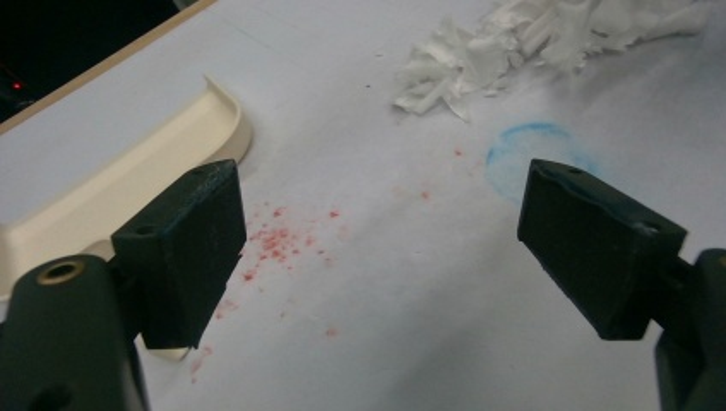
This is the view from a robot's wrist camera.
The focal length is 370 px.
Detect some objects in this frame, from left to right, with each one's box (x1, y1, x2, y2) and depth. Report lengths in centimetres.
- cream plastic tray: [0, 77, 252, 300]; 25.4 cm
- crumpled white tissue: [394, 0, 709, 122]; 22.1 cm

